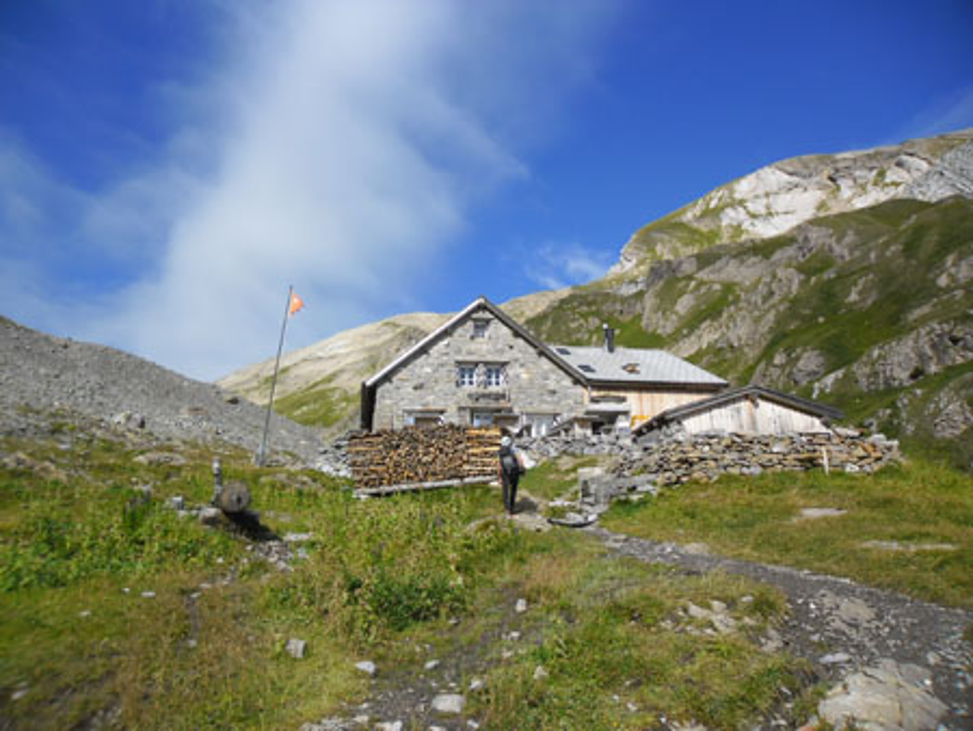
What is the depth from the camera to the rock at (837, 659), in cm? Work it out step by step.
Opposite edges: (819, 659), (851, 657)
Real size across the view ≈ 23.0 cm
Apparent size = √((851 − 819)² + (659 − 657)²) = 32 px
Focal length ≈ 760 px
Distance = focal length × real size / apparent size = 760 × 23.0 / 32 = 546.2 cm
